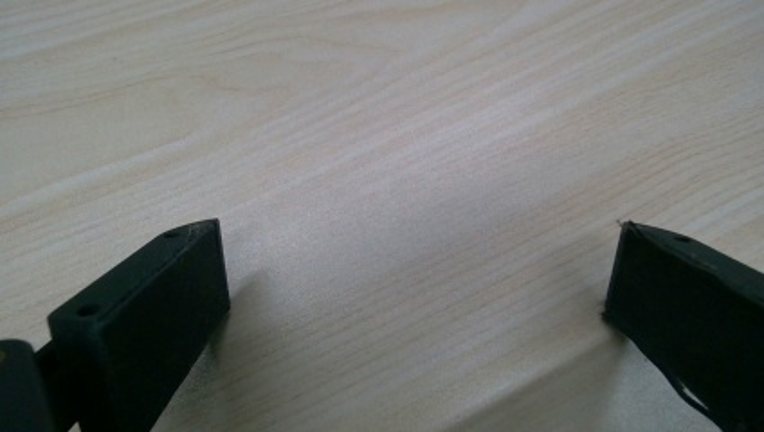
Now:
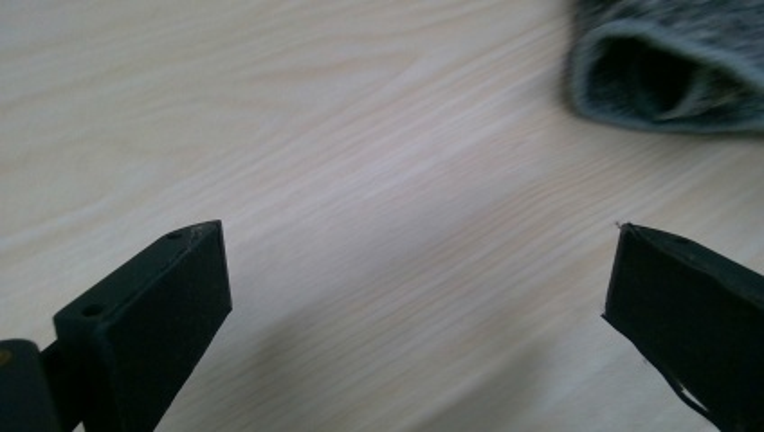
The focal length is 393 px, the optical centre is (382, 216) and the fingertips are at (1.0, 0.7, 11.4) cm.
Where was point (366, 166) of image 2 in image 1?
[475, 114]
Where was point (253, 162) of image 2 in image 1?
[349, 104]
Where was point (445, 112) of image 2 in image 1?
[566, 58]
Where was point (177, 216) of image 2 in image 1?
[269, 157]
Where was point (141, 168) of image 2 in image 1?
[231, 105]
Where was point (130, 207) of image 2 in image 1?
[220, 145]
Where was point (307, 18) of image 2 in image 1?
out of view
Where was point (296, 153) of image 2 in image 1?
[396, 97]
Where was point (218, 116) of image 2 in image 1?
[311, 54]
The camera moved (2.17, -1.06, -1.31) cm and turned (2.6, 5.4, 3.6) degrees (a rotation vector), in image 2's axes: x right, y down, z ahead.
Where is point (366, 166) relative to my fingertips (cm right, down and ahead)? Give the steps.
Match in image 1: (475, 114)
Lens distortion: small
With the camera's turn undone = (475, 114) rotated by (-2.6, -5.4, -3.6) degrees = (430, 130)
Disparity in x = 430 - 366 = 64 px
Pixels from centre = 430 - 382 = 48 px
Depth = (focal length * move right - pixels from centre * move ahead) / disparity = (393 * 2.17 - 48 * (-1.31)) / 64 = (852.81 - (-62.88)) / 64 = 915.69 / 64 = 14.3 cm
Right of the camera = (x - centre x) * depth / focal length = (366 - 382) * 14.3 / 393 = -0.6 cm
Down from the camera = (y - centre y) * depth / focal length = (166 - 216) * 14.3 / 393 = -1.8 cm
Offset = (right, down, depth) - fingertips = (-0.6, -1.8, 14.3) - (1.0, 0.7, 11.4) = (-1.6, -2.5, 2.9) cm
Would closing now pinch that exact spot? no
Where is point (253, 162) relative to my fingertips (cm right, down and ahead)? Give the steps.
Match in image 1: (349, 104)
Lens distortion: small
With the camera's turn undone = (349, 104) rotated by (-2.6, -5.4, -3.6) degrees = (305, 125)
Disparity in x = 305 - 253 = 52 px
Pixels from centre = 305 - 382 = -77 px
Depth = (focal length * move right - pixels from centre * move ahead) / disparity = (393 * 2.17 - (-77) * (-1.31)) / 52 = (852.81 - 100.87) / 52 = 751.94 / 52 = 14.5 cm
Right of the camera = (x - centre x) * depth / focal length = (253 - 382) * 14.5 / 393 = -4.8 cm
Down from the camera = (y - centre y) * depth / focal length = (162 - 216) * 14.5 / 393 = -2.0 cm
Offset = (right, down, depth) - fingertips = (-4.8, -2.0, 14.5) - (1.0, 0.7, 11.4) = (-5.8, -2.7, 3.1) cm
Would closing now pinch that exact spot? no
